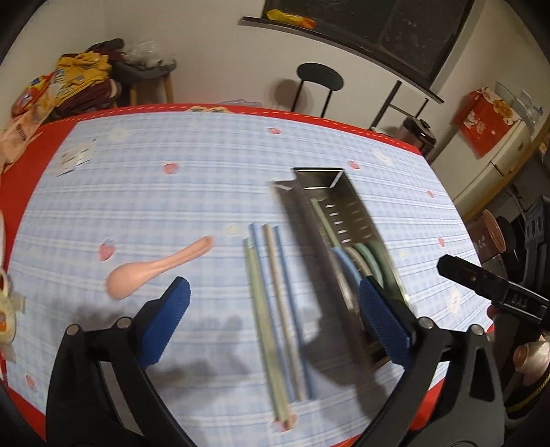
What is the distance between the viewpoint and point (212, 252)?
244 millimetres

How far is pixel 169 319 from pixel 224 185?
24.4cm

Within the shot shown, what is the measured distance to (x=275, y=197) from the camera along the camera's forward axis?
1.034 feet

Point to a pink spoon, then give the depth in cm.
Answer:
(155, 266), 20.5 cm

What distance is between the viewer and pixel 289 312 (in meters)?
0.23

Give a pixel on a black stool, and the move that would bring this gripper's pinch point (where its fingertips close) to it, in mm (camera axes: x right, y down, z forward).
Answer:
(320, 79), offset (225, -737, 739)

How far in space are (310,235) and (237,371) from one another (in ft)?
0.63

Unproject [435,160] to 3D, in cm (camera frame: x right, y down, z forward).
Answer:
(150.3, -56.4, 150.5)

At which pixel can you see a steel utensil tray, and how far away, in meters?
[361,206], 0.297 meters

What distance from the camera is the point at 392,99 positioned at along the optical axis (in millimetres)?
1150

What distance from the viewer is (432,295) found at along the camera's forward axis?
0.28 m

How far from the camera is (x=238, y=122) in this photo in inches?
15.89

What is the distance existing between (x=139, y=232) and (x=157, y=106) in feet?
1.11

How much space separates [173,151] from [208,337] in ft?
0.95

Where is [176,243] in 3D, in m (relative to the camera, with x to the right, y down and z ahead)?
(-0.120, 0.028, 0.237)

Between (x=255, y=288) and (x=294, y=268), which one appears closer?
(x=255, y=288)

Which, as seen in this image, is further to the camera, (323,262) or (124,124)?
(124,124)

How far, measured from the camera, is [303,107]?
3.838ft

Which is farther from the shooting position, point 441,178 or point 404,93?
point 441,178

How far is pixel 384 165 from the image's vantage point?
1.516ft
